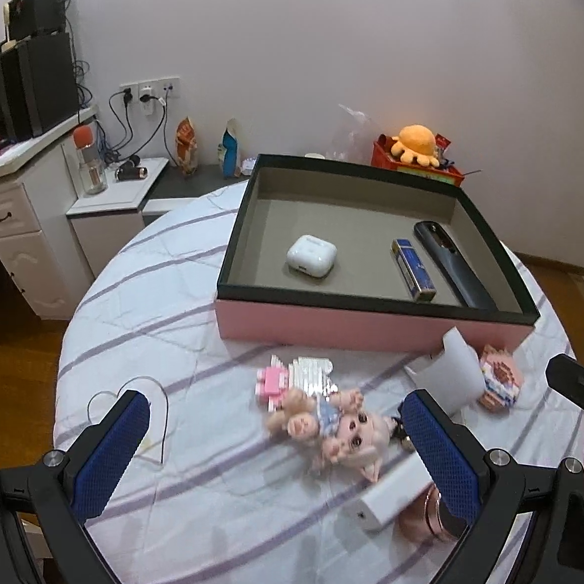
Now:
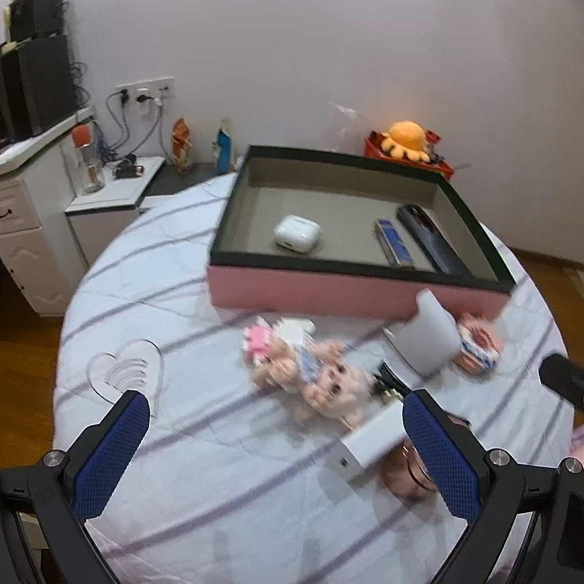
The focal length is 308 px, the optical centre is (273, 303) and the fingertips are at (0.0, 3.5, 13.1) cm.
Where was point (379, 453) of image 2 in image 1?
[399, 506]
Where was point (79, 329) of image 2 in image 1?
[77, 361]
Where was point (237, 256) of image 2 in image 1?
[247, 290]
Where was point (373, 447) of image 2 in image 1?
[393, 500]
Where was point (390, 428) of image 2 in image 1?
[412, 479]
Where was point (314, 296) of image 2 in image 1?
[332, 331]
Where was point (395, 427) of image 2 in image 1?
[417, 478]
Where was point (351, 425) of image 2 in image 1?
[370, 476]
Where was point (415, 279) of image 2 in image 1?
[439, 315]
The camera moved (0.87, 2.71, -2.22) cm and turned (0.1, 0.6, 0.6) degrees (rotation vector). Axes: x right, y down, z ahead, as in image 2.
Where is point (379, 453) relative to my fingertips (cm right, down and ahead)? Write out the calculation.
In image 1: (399, 506)
Lens distortion: too large to triangulate
Estimated depth ≈ 15.4 cm
Right of the camera ≈ 6.1 cm
Down from the camera ≈ 8.6 cm
From the fingertips = (right, down, depth) - fingertips = (6.1, 8.6, 15.4) - (0.0, 3.5, 13.1) = (6.1, 5.1, 2.3) cm
Is that point where the fingertips would close? no
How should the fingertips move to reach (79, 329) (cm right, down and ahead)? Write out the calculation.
In image 1: (77, 361)
Lens distortion: too large to triangulate
Estimated depth ≈ 23.7 cm
Right of the camera ≈ -17.4 cm
Down from the camera ≈ 2.3 cm
From the fingertips = (right, down, depth) - fingertips = (-17.4, 2.3, 23.7) - (0.0, 3.5, 13.1) = (-17.4, -1.2, 10.6) cm
Is that point where the fingertips would close? no
